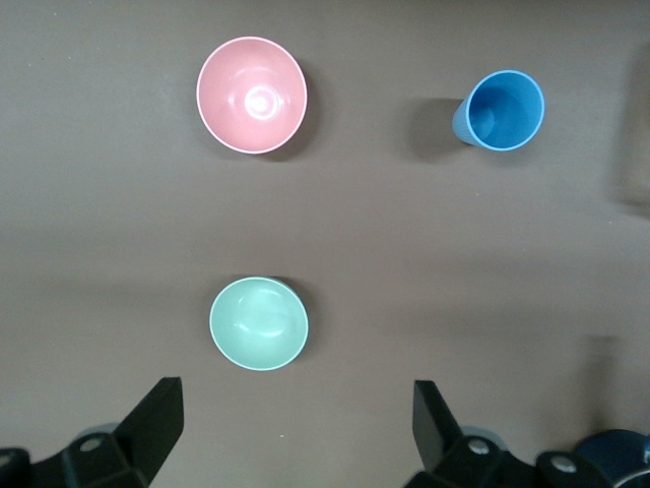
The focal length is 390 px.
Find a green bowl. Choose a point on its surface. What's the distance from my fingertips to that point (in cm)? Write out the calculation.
Where the fingertips would meet: at (301, 388), depth ~ 16.4 cm
Green bowl: at (258, 315), depth ~ 58.0 cm
Ahead = object depth - fingertip depth = 58.0 - 16.4 = 41.6 cm
Right of the fingertips ~ -9.1 cm
Down from the fingertips ~ 4.3 cm
Straight-line distance = sqrt(ahead**2 + right**2 + down**2) = sqrt(41.6**2 + (-9.1)**2 + 4.3**2) = 42.8 cm
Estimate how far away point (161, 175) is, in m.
0.552
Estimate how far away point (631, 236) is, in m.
0.541
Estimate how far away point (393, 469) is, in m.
0.629
